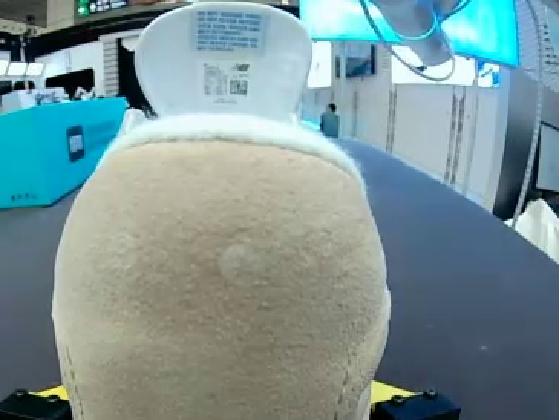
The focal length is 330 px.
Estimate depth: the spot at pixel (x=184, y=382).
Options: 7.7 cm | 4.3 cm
4.3 cm
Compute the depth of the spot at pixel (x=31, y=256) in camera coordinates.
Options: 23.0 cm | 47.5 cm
23.0 cm
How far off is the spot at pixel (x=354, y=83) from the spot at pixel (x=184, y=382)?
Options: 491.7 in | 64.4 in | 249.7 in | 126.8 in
249.7 in
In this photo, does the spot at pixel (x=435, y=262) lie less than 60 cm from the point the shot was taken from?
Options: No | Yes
Yes
